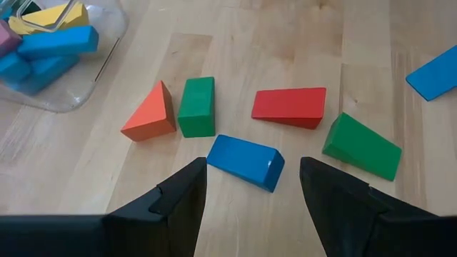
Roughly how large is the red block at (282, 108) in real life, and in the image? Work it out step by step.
Physical size ≈ 6.3 cm
Edge pixels: (253, 108), (324, 108)
Size in the image = 324 - 253 = 71 px
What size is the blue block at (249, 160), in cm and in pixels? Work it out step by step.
Physical size ≈ 6.3 cm
Edge pixels: (213, 143), (279, 174)
Size in the image = √((279 - 213)² + (174 - 143)²) = 73 px
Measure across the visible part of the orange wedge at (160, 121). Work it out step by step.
Physical size ≈ 3.8 cm
Edge pixels: (140, 105), (173, 131)
Size in the image = √((173 - 140)² + (131 - 105)²) = 42 px
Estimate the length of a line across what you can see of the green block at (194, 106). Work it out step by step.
Physical size ≈ 3.1 cm
Edge pixels: (180, 107), (213, 106)
Size in the image = √((213 - 180)² + (107 - 106)²) = 33 px
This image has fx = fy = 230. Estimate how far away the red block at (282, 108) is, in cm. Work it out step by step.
Distance = focal length · physical size / size in the image = 230 · 6.3 / 71 = 20.4 cm
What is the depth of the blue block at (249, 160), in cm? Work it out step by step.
Distance = focal length · physical size / size in the image = 230 · 6.3 / 73 = 19.8 cm
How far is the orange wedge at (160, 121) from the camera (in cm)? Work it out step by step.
Distance = focal length · physical size / size in the image = 230 · 3.8 / 42 = 20.8 cm
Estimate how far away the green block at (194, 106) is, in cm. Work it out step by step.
Distance = focal length · physical size / size in the image = 230 · 3.1 / 33 = 21.6 cm
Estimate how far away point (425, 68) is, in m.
0.213
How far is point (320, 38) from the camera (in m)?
0.248
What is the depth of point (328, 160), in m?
0.199
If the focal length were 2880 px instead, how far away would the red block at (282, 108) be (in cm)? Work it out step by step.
Distance = focal length · physical size / size in the image = 2880 · 6.3 / 71 = 255.5 cm
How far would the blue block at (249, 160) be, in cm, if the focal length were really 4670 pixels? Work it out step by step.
Distance = focal length · physical size / size in the image = 4670 · 6.3 / 73 = 403.0 cm
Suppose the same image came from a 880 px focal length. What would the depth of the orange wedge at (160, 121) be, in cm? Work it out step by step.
Distance = focal length · physical size / size in the image = 880 · 3.8 / 42 = 79.6 cm
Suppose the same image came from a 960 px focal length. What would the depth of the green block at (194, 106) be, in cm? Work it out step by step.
Distance = focal length · physical size / size in the image = 960 · 3.1 / 33 = 90.2 cm
